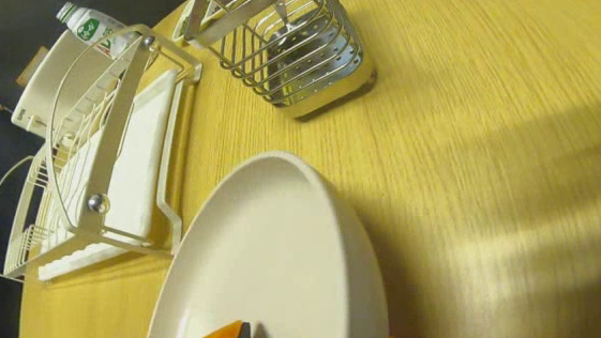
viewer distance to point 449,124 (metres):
0.17
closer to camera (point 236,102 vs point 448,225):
point 448,225
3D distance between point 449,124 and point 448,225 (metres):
0.06
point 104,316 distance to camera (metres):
0.29
